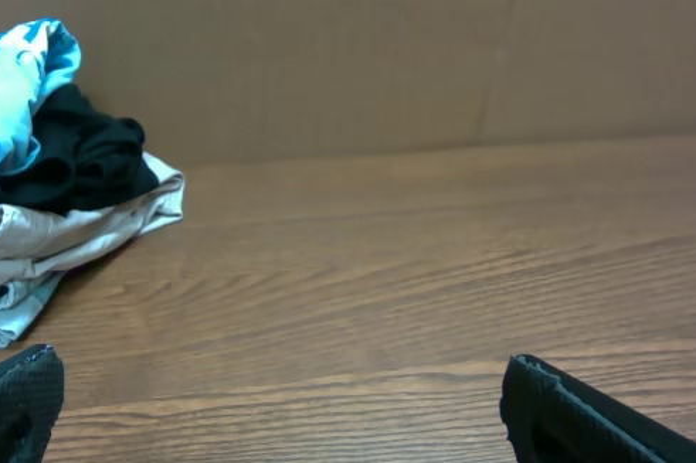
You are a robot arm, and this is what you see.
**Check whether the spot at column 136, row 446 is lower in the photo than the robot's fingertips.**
Yes.

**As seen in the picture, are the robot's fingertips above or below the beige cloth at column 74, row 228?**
Below.

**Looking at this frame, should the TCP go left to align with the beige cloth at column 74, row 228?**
Yes.

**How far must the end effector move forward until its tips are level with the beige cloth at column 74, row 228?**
About 23.9 cm.

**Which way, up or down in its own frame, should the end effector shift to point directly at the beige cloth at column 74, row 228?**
Down.

